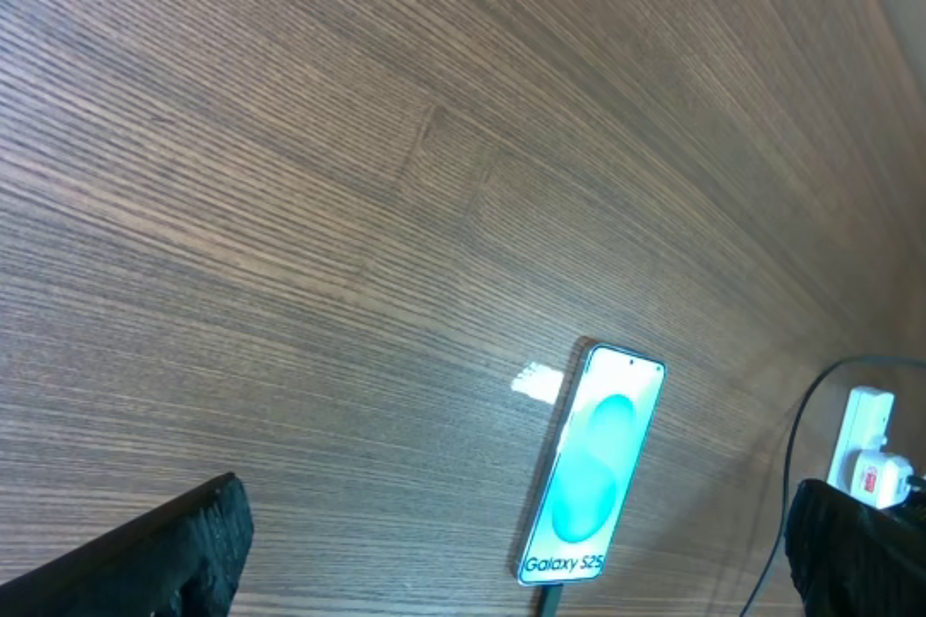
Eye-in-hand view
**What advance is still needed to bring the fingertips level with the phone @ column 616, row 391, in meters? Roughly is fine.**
0.21 metres

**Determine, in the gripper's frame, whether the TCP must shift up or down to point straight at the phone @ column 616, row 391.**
down

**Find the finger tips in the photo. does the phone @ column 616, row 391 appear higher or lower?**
higher

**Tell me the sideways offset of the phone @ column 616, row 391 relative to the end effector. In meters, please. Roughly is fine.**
right by 0.05 metres

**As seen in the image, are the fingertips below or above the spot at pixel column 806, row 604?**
above

